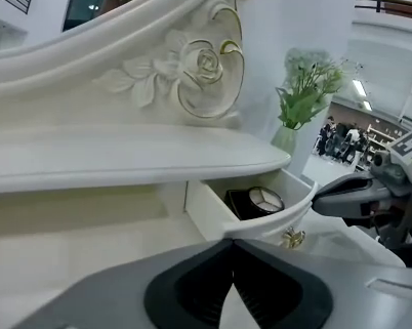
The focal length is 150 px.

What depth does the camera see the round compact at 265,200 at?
about 173 mm
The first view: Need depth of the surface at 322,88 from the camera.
about 221 mm
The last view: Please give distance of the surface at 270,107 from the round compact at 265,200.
about 267 mm
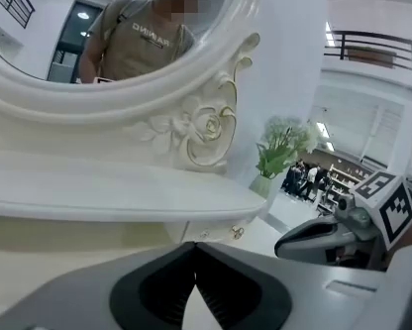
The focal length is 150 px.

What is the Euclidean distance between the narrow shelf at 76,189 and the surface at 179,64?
about 216 mm
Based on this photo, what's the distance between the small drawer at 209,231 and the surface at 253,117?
about 307 mm
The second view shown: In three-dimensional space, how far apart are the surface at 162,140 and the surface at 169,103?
about 62 mm
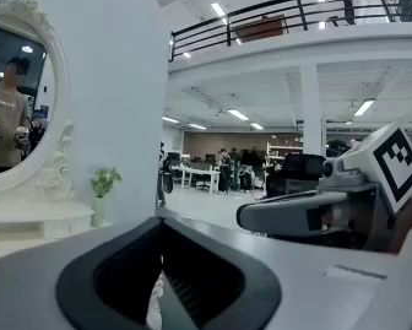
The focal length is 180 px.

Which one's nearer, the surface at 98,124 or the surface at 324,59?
the surface at 98,124
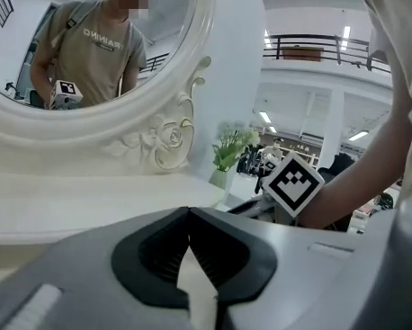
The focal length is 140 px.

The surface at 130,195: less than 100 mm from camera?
no
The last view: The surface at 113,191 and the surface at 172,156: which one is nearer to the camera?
the surface at 113,191
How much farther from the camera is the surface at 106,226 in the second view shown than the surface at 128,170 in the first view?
79 mm
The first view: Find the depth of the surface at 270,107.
about 345 mm
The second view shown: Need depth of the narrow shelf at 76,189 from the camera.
about 117 mm
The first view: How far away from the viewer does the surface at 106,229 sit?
about 162 mm
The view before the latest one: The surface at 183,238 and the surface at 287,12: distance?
about 3879 mm
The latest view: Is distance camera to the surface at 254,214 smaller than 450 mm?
yes
